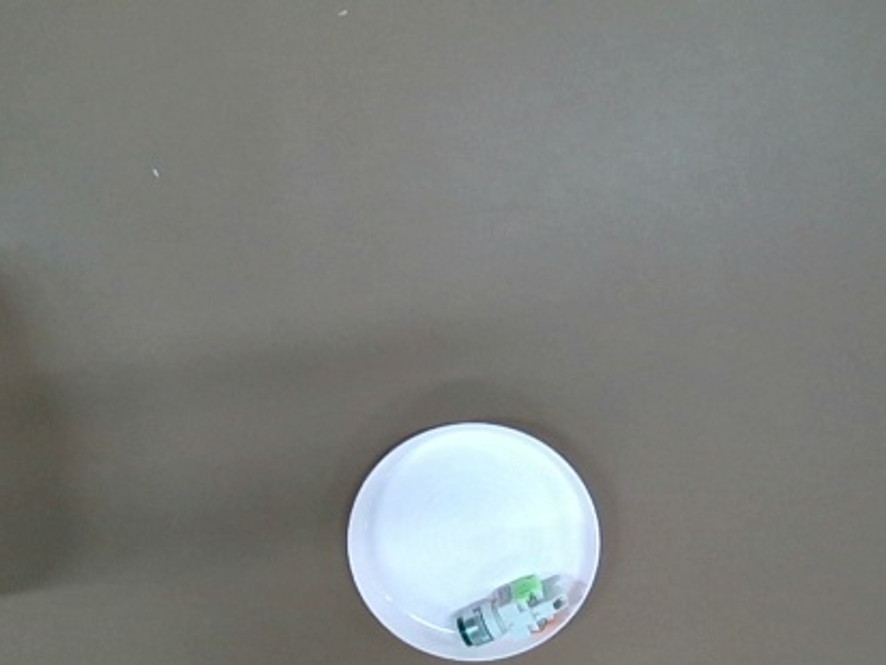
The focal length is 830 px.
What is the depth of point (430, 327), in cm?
59.4
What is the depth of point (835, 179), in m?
0.572
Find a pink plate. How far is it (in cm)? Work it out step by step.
Position in the image: (473, 539)
Edges: (348, 542), (599, 542)
Span in the image = 599 - 348 = 251 px
True span ≈ 18.5 cm
Depth = focal length · true span / span in the image = 830 · 18.5 / 251 = 61.2 cm
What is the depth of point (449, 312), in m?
0.591
